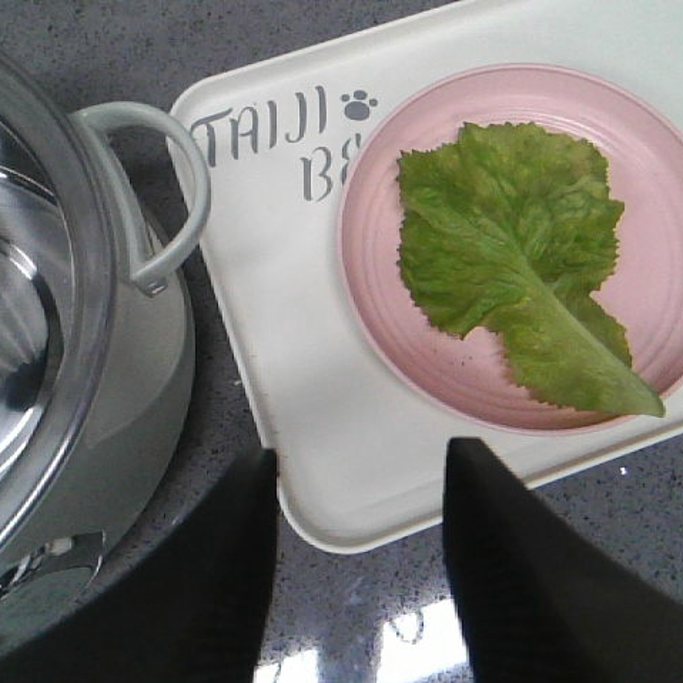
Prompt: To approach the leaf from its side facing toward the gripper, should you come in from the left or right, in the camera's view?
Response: left

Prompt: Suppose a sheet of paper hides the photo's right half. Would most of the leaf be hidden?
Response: yes

